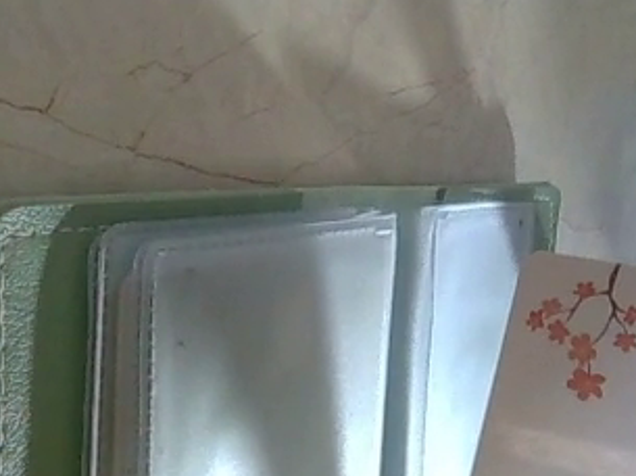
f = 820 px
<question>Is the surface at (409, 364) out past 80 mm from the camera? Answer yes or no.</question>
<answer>Yes</answer>
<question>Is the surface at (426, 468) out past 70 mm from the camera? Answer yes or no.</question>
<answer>Yes</answer>
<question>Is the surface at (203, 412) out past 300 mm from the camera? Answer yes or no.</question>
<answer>No</answer>
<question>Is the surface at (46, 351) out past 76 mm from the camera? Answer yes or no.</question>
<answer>Yes</answer>
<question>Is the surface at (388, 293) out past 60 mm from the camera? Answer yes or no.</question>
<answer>Yes</answer>
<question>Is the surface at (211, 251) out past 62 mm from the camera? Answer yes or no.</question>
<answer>Yes</answer>
